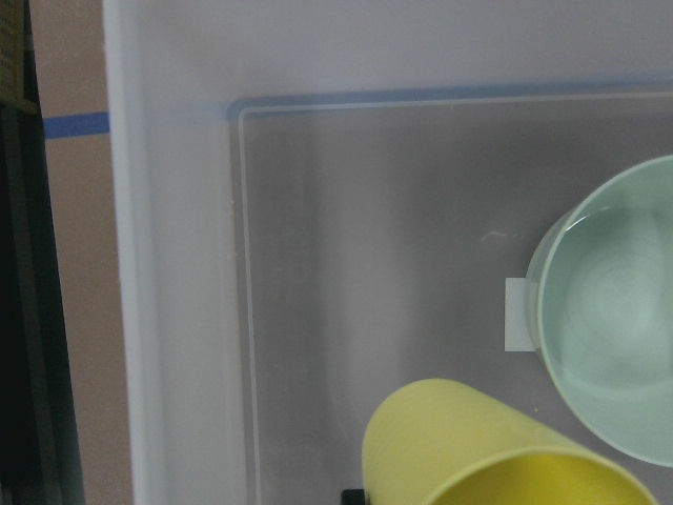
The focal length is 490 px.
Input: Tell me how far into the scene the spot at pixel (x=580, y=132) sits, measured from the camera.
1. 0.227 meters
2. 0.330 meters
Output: 1.
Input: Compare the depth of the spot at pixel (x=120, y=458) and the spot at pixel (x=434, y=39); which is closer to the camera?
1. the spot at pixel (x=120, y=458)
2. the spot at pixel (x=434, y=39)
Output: 2.
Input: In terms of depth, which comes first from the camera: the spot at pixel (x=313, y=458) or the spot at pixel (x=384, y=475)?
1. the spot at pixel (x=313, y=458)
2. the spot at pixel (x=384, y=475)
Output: 2.
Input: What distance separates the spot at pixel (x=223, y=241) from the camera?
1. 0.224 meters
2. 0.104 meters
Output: 1.
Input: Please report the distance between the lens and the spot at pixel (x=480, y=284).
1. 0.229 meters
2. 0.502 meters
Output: 1.
